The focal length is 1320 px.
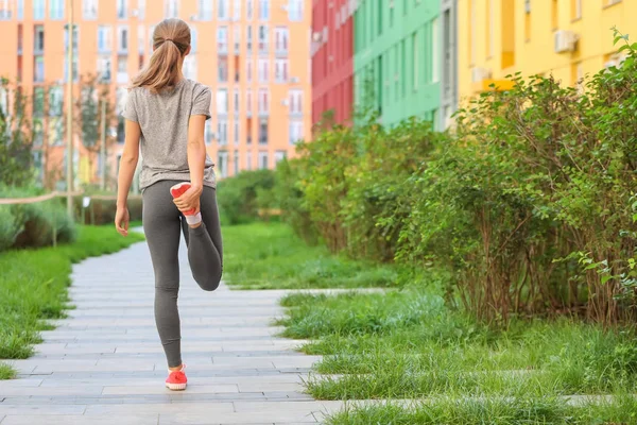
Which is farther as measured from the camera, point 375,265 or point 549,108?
point 375,265

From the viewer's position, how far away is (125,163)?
7.00 m

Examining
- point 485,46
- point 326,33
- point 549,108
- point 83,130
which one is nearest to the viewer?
point 549,108

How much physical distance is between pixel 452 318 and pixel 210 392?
2.87 meters

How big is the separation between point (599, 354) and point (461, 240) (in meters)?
2.19

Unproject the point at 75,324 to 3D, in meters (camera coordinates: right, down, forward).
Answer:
(-1.97, 0.91, 10.68)

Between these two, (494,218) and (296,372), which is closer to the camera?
(296,372)

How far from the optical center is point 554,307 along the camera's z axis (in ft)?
32.3

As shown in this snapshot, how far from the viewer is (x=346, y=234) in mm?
20125

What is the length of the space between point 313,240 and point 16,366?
17.0m

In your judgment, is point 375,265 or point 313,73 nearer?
point 375,265

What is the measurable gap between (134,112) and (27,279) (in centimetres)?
627

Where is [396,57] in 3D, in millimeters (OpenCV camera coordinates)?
(2423, -4796, 40875)

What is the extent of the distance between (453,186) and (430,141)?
8.08 meters

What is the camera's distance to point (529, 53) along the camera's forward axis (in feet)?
83.0

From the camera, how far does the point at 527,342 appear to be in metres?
8.32

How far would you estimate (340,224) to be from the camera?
20.3 meters

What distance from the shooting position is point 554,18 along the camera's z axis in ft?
77.8

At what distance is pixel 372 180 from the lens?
16.5 meters

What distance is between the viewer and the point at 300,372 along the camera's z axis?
25.1ft

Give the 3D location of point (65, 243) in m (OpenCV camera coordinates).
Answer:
(-4.71, 0.58, 24.48)

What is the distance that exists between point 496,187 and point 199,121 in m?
2.82

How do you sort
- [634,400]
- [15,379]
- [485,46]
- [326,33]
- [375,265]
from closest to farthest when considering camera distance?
[634,400]
[15,379]
[375,265]
[485,46]
[326,33]
